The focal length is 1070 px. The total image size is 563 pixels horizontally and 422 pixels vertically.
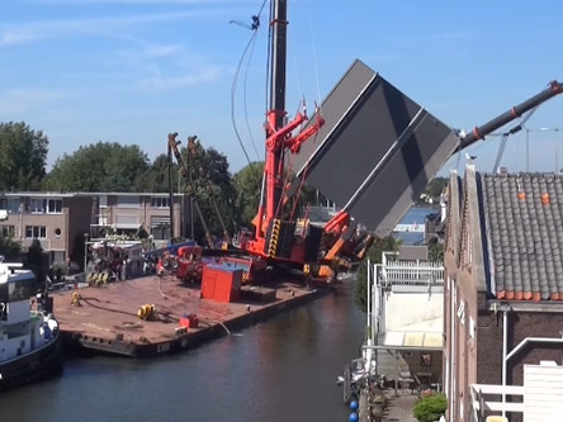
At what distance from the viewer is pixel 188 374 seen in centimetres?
3356

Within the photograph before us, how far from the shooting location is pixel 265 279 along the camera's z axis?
6015cm

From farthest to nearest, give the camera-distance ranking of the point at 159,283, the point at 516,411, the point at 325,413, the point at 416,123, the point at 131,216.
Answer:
1. the point at 131,216
2. the point at 159,283
3. the point at 416,123
4. the point at 325,413
5. the point at 516,411

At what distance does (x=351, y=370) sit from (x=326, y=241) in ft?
105

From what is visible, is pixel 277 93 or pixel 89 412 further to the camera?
pixel 277 93

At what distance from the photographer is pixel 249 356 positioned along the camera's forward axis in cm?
3743

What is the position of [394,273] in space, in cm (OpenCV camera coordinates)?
(290, 159, 2742)

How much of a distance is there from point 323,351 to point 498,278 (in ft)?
85.1

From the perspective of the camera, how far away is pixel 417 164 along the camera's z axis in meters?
45.6

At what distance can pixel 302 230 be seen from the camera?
61297mm

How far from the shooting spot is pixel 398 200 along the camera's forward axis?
46.7m

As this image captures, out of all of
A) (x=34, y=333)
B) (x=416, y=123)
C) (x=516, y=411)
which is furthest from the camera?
(x=416, y=123)

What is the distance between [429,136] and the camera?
45569mm

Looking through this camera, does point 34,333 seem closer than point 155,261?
Yes

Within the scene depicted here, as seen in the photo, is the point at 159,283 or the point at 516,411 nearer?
the point at 516,411

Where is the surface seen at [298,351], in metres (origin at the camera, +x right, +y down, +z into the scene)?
(0.62, 5.06, 38.57)

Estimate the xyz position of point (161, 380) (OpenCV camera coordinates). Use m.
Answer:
(-3.64, 5.15, 32.49)

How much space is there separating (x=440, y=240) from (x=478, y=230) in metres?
30.2

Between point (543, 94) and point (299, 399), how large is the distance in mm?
20671

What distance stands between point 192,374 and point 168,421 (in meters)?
7.11

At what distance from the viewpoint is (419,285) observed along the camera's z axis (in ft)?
87.9

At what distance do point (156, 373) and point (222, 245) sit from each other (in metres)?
31.1

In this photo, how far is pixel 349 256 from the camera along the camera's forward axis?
62.3 meters
